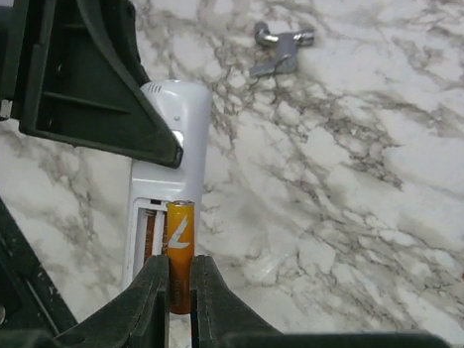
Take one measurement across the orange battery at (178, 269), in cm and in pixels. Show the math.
True size ≈ 4.2 cm
Endpoints: (177, 313), (180, 201)
Size in the image = √((180 - 177)² + (313 - 201)²) = 112 px
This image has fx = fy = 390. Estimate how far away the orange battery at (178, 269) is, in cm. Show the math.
Distance = focal length × true size / size in the image = 390 × 4.2 / 112 = 14.6 cm
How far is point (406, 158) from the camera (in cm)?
44.0
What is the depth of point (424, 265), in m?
0.39
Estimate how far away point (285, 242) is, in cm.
43.7
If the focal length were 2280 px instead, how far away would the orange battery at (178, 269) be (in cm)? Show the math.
Distance = focal length × true size / size in the image = 2280 × 4.2 / 112 = 85.5 cm
